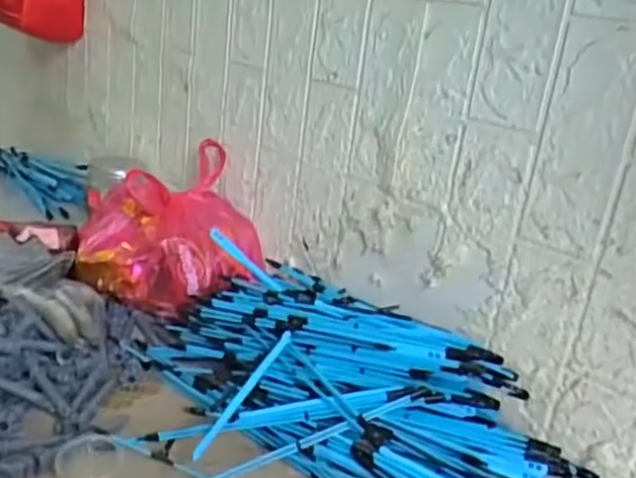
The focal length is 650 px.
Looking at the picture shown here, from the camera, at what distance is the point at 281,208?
2.720ft

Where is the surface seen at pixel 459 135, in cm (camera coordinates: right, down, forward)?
(13.8, -10.0, 63.5)

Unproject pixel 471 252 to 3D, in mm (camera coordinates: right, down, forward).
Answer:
(153, 13, 650)

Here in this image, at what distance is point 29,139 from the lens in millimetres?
1301

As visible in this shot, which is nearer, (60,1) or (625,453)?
(625,453)

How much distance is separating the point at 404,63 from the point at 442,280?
226 mm

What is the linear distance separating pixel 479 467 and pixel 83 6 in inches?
37.14

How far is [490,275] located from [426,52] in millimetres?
228

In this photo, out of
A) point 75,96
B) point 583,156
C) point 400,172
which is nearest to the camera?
point 583,156

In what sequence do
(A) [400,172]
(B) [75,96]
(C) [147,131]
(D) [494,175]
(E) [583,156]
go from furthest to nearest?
(B) [75,96], (C) [147,131], (A) [400,172], (D) [494,175], (E) [583,156]

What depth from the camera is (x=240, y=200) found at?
88.2cm

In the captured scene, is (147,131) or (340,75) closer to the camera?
(340,75)

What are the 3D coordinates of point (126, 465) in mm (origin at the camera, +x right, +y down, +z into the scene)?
(-152, 181, 521)

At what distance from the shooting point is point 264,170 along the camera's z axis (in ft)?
2.753

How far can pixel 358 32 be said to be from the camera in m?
0.698

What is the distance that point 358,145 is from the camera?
72.5 cm

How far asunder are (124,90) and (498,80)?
646mm

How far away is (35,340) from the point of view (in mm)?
639

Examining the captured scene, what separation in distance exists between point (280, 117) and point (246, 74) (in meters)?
0.083

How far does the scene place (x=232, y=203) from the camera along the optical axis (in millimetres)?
889

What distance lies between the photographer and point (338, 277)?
777 mm

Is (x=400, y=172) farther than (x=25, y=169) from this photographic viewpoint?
No

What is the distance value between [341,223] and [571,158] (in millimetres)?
282
